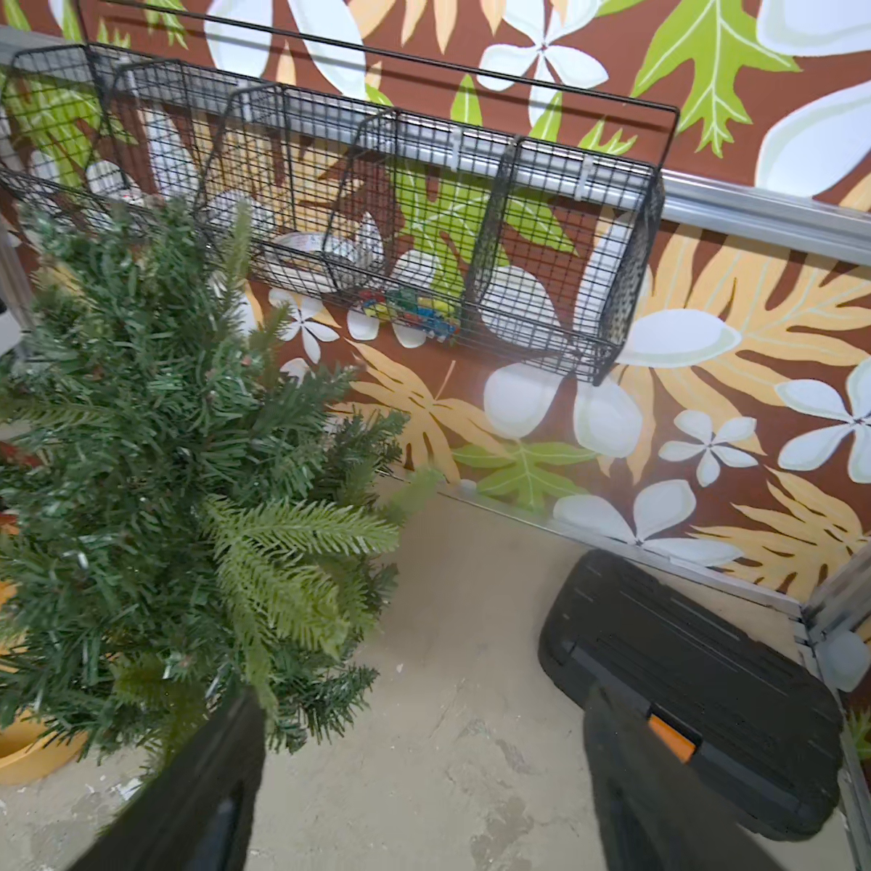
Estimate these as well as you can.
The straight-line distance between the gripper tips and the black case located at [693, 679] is 44.7 centimeters.
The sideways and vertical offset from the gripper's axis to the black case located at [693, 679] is 24.0 centimeters to the right and 29.1 centimeters down.
